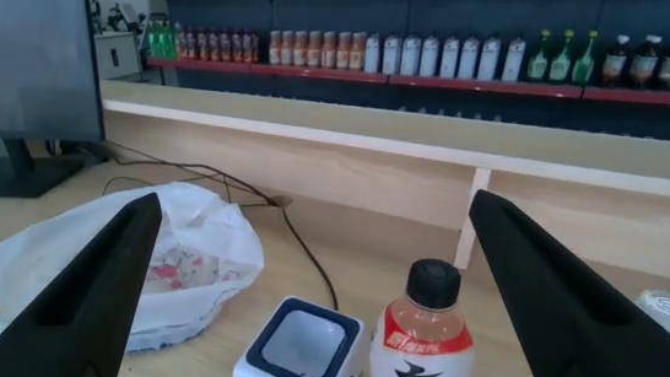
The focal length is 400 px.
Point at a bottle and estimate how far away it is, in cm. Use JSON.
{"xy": [422, 343], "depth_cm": 22.8}
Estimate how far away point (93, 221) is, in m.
0.601
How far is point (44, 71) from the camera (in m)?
0.768
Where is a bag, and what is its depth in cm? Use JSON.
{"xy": [9, 275], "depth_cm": 50.1}
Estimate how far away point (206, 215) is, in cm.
54.1
